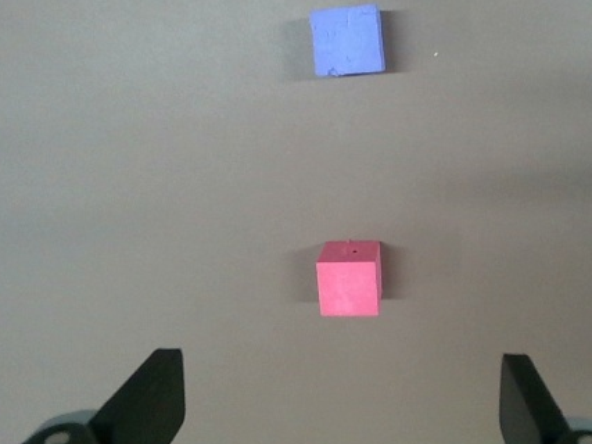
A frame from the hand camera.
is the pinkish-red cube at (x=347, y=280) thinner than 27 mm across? no
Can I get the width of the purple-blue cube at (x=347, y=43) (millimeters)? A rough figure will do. 64
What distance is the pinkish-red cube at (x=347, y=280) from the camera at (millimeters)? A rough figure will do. 542
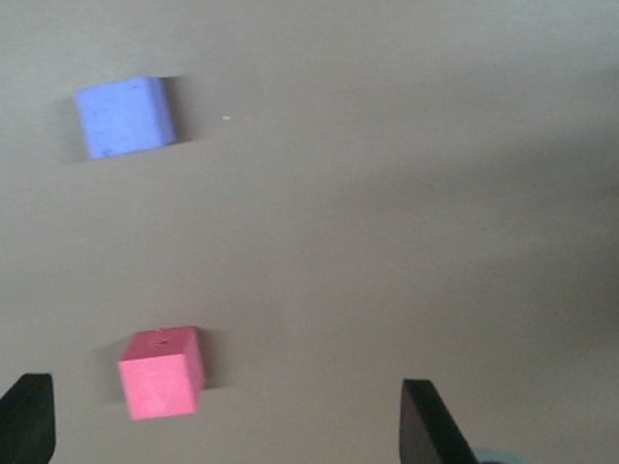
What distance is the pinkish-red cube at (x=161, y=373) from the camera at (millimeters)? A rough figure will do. 528
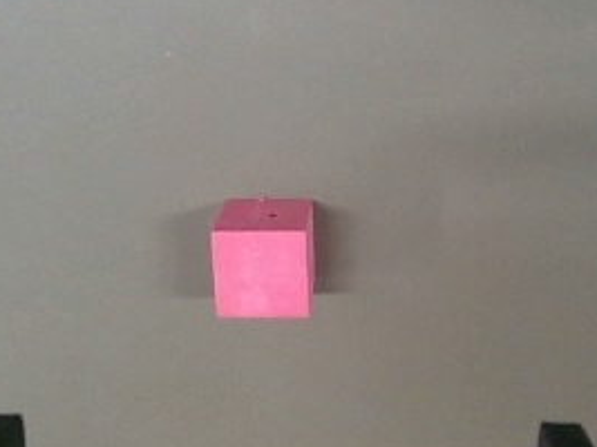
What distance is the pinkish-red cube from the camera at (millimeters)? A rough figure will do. 544
